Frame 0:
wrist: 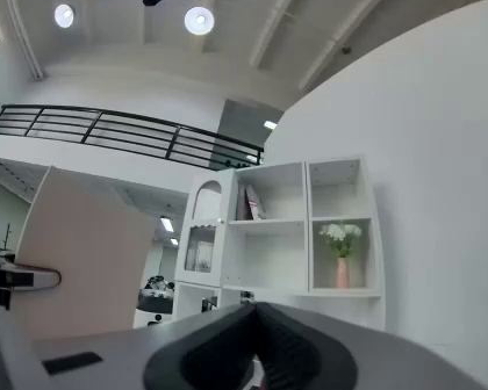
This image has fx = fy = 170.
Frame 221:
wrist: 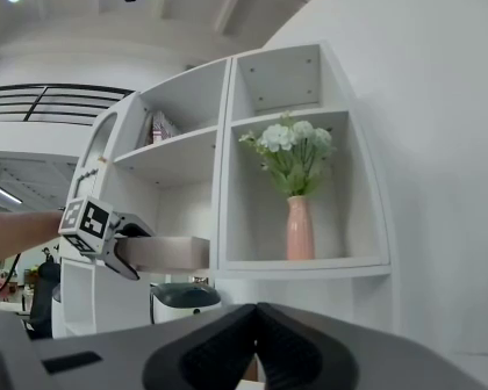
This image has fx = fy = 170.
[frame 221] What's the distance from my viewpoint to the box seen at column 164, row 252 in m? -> ~0.31 m
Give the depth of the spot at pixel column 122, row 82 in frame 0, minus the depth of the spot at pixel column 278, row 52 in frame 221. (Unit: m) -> 2.64 m
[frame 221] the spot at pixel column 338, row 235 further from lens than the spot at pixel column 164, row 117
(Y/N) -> N
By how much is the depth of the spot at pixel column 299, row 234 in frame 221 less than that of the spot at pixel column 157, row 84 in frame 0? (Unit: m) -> 3.02 m
